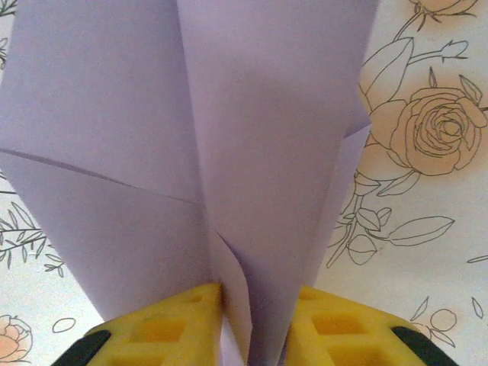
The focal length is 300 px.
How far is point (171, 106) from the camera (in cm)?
8.2
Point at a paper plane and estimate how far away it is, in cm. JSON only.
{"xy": [252, 137], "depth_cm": 7.7}
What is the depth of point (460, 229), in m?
0.092
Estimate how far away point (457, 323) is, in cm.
9.7
